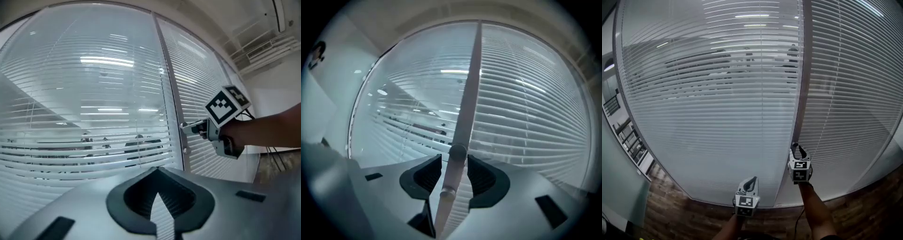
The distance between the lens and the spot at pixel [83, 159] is nineteen centimetres.
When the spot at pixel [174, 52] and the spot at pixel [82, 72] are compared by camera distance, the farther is the spot at pixel [174, 52].
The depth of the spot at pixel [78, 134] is twenty centimetres.
